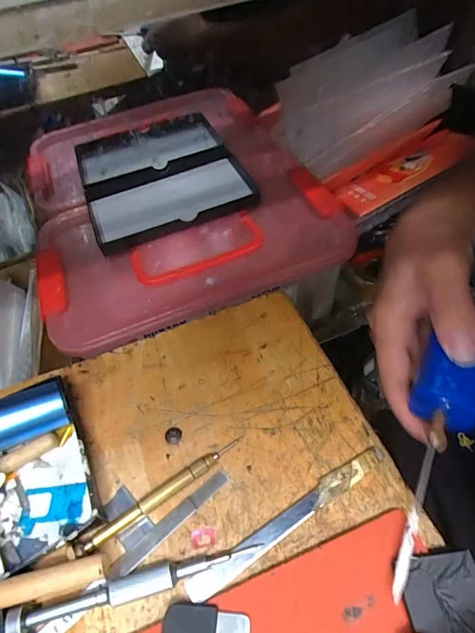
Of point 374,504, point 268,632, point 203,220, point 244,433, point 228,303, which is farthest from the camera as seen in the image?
point 203,220

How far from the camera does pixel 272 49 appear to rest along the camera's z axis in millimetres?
371

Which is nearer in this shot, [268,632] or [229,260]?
[268,632]

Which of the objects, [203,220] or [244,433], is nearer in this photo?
[244,433]

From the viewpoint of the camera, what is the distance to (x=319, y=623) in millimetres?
183

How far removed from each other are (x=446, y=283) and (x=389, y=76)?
30.8 cm

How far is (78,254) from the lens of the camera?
407mm

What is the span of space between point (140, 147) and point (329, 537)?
0.458 m

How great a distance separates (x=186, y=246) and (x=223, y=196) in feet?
0.237

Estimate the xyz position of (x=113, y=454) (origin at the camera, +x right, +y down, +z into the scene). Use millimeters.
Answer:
(-79, 88, 246)

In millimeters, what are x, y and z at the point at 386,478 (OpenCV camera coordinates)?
(86, 94, 223)

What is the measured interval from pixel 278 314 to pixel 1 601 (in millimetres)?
231

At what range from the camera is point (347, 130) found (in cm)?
47.1

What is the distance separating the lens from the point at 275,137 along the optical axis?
50.0 centimetres

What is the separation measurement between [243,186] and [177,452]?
30.2cm

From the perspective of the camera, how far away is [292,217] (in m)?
0.419

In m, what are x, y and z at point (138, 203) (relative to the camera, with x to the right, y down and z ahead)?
(-0.109, -0.124, 0.423)

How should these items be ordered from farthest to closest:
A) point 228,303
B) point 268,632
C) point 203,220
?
1. point 203,220
2. point 228,303
3. point 268,632

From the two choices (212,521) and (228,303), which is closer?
(212,521)

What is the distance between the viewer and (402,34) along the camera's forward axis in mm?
446

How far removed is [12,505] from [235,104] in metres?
0.538

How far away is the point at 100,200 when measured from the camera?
42.9 cm

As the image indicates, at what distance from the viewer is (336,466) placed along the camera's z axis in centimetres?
23.0
